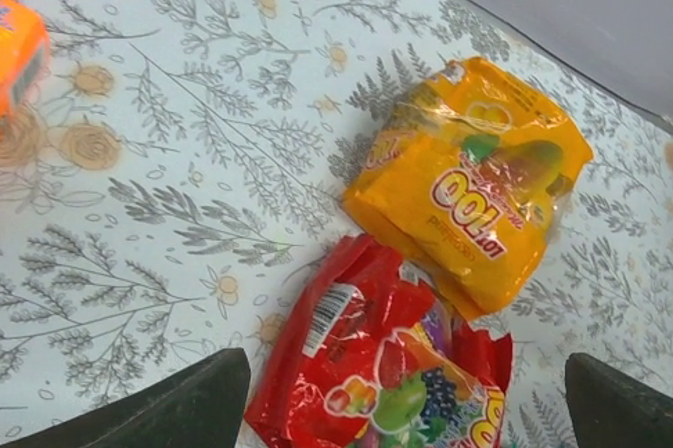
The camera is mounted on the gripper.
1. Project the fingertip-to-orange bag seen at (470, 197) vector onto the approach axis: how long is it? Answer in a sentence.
That'd be 19.6 centimetres.
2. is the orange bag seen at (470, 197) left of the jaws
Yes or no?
no
